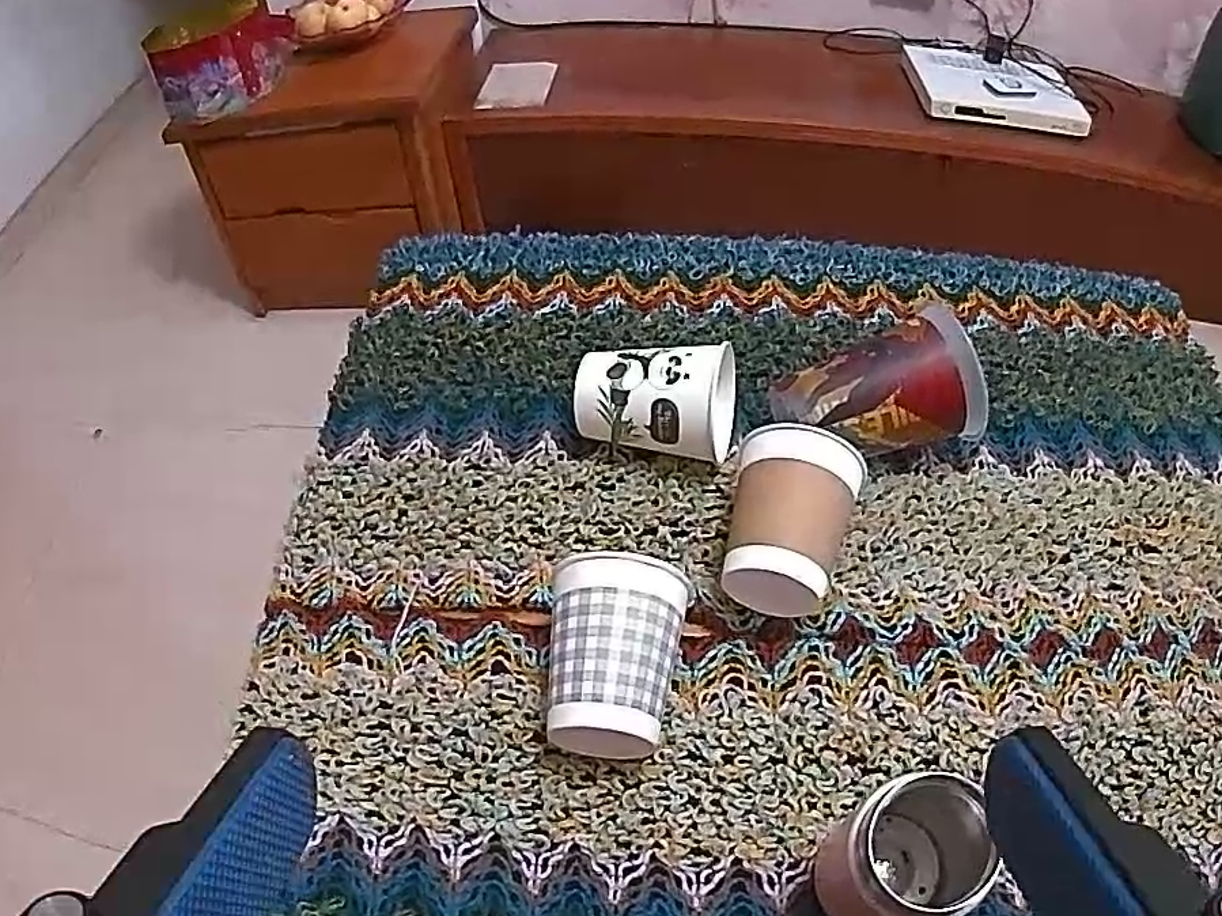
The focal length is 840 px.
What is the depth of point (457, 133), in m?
1.32
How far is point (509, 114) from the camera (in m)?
1.30
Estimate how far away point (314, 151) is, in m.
1.23
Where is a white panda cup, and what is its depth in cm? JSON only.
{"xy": [657, 402], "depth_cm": 46.4}
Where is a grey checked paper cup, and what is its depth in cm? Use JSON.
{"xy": [612, 654], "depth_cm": 37.4}
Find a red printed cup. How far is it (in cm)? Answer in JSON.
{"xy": [891, 396], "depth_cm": 45.4}
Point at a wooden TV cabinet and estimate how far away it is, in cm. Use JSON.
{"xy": [884, 165], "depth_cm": 130.2}
